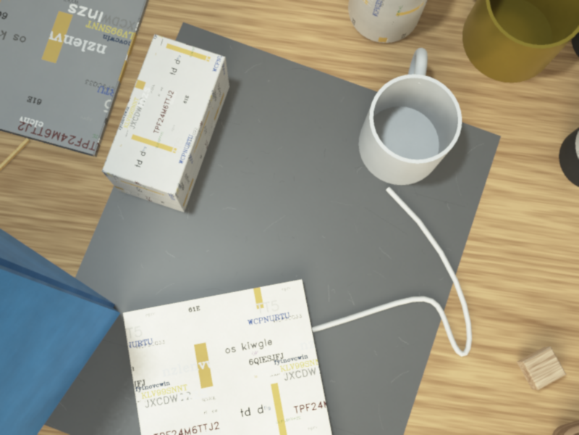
In three-dimensional space, how far apart are the mug at pixel [410, 126] and the block at pixel [541, 367] (inches)? 9.5 inches
From where this photo was taken, how far away is the mug at pixel [410, 126] (inches)? 28.3 inches
Estimate how far from the lens the block at pixel [541, 367] is. [inches] 26.3 inches
What is the depth value of the surface at [46, 240] (inches)? 27.3 inches
Can you tell how far the surface at [204, 425] is from the camera (inches)? 25.8 inches
what depth is the box at pixel [168, 123] at
[inches] 25.2 inches
Could you estimate how far the surface at [202, 81] is from the camera (inches)? 25.5 inches
